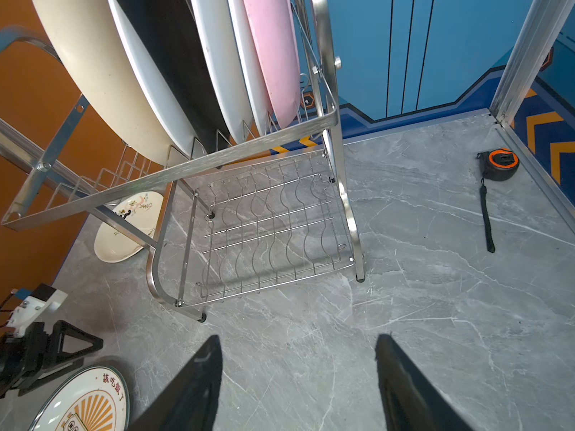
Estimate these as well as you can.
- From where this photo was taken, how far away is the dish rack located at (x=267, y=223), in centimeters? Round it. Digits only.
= 55
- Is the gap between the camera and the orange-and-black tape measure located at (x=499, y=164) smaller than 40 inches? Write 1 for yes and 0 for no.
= 1
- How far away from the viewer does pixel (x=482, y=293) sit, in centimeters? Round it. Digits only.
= 37
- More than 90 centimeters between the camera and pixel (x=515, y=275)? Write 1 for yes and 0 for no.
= 0
